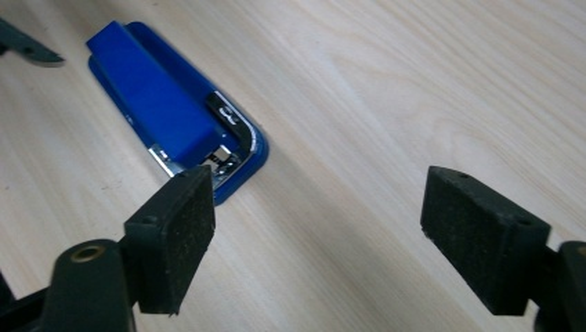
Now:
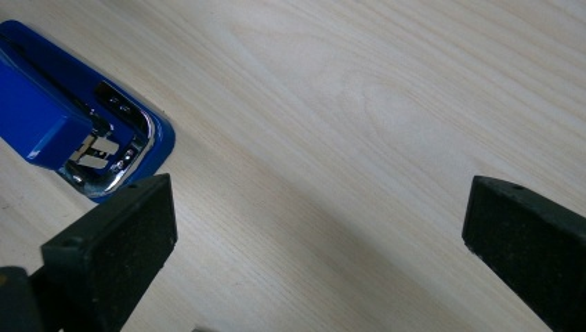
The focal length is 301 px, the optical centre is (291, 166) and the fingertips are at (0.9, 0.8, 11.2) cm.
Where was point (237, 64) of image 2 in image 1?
[335, 94]
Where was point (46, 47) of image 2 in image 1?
[166, 51]
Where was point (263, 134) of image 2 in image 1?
[352, 163]
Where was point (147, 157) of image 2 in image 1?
[244, 166]
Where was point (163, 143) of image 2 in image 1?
[259, 156]
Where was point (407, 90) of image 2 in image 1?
[495, 146]
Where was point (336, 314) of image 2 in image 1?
out of view
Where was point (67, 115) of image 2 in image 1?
[212, 125]
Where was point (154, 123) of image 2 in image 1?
[256, 138]
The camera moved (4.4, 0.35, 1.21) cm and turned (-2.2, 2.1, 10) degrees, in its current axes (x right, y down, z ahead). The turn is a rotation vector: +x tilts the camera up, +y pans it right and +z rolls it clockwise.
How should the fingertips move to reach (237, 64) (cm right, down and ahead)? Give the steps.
In image 1: (335, 94)
Lens distortion: small
Without the rotation = (335, 94) rotated by (2.2, -2.1, -10) degrees = (310, 76)
Disparity in x = 310 − 237 = 73 px
Pixels from centre = 310 − 291 = 19 px
Depth = (focal length × move right − pixels from centre × move ahead) ÷ disparity = (301 × 4.4 − 19 × 1.21) ÷ 73 = (1324.4 − 22.99) ÷ 73 = 1301.41 ÷ 73 = 17.8 cm
Right of the camera = (x − centre x) × depth ÷ focal length = (237 − 291) × 17.8 ÷ 301 = -3.2 cm
Down from the camera = (y − centre y) × depth ÷ focal length = (64 − 166) × 17.8 ÷ 301 = -6.0 cm
From the fingertips = (right, down, depth) − fingertips = (-3.2, -6.0, 17.8) − (0.9, 0.8, 11.2) = (-4.1, -6.8, 6.6) cm
Would the fingertips close on that exact spot? no
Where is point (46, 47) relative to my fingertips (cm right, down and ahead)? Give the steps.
In image 1: (166, 51)
Lens distortion: small
Without the rotation = (166, 51) rotated by (2.2, -2.1, -10) degrees = (131, 61)
Disparity in x = 131 − 46 = 85 px
Pixels from centre = 131 − 291 = -160 px
Depth = (focal length × move right − pixels from centre × move ahead) ÷ disparity = (301 × 4.4 − (-160) × 1.21) ÷ 85 = (1324.4 − (-193.6)) ÷ 85 = 1518 ÷ 85 = 17.9 cm
Right of the camera ≈ -14.8 cm
Down from the camera ≈ -7.1 cm
From the fingertips = (right, down, depth) − fingertips = (-14.8, -7.1, 17.9) − (0.9, 0.8, 11.2) = (-15.7, -7.9, 6.7) cm
Would the fingertips close on that exact spot? no
